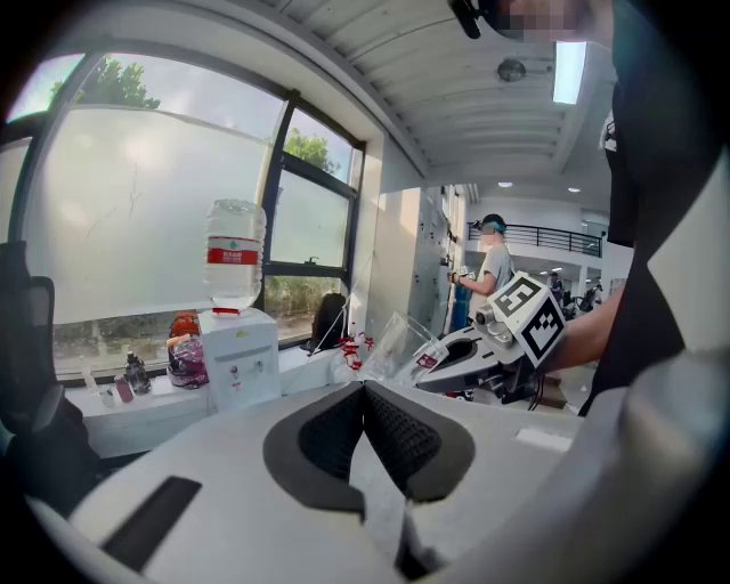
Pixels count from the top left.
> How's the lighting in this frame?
Bright, mostly daylight from the windows
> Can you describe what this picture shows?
A fisheye view over a gripper's dark jaws shows a room with large windows, a white water dispenser with a big bottle on top, another gripper device with black-and-white markers by someone's arm, and a person in a cap standing further back.
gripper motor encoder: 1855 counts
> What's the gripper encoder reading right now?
1855 counts
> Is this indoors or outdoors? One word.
Indoors
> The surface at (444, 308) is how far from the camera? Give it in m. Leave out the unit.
2.41
